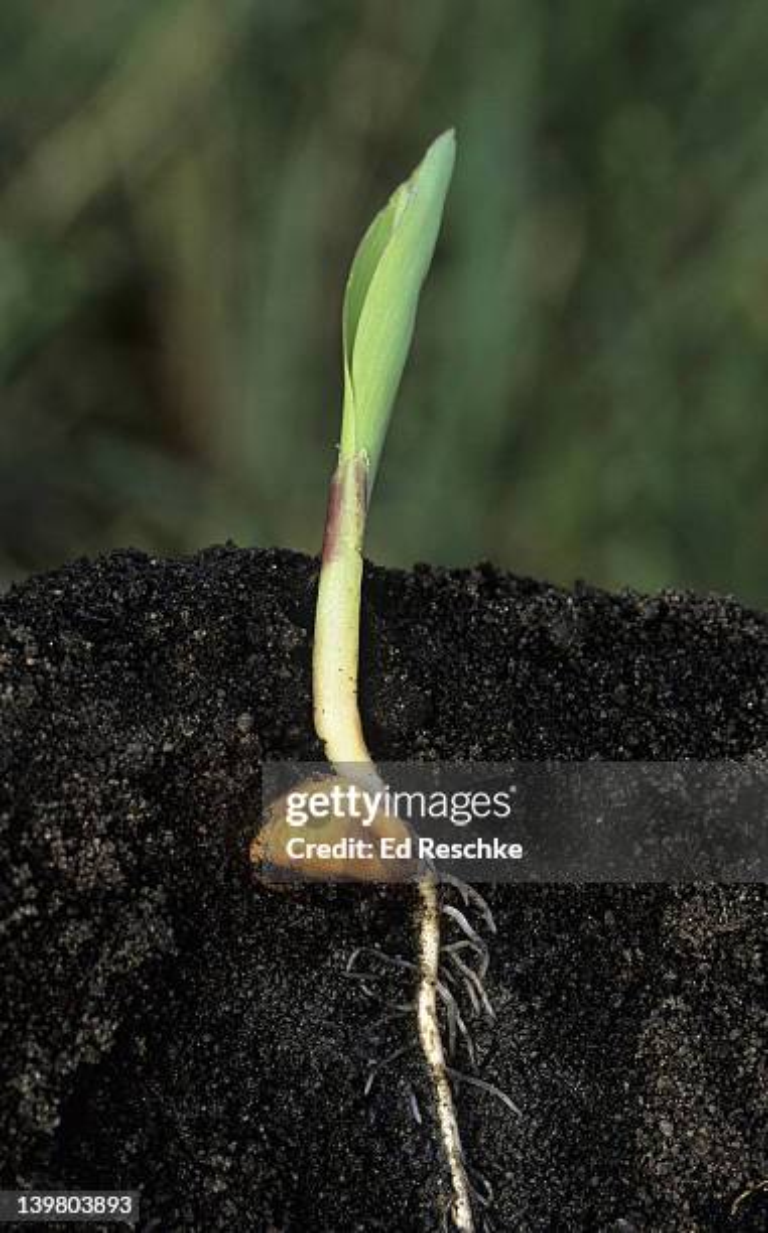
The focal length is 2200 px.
Operator: What gripper opening do I need for the green leaf?
Robot: 0.4 cm
Operator: Find the distance between the green leaf and the camera.
Robot: 14.4 cm
Operator: How far does the corn seedling lie from the point of view of this shot?
Robot: 14.0 cm
Operator: What size is the corn seedling along its longest edge?
Robot: 7.0 cm
Operator: Find the depth of the white root at (438,1054).
Robot: 13.8 cm
Operator: How long would a straight line from the green leaf at (390,301) to the white root at (438,1054) be?
Robot: 4.9 cm
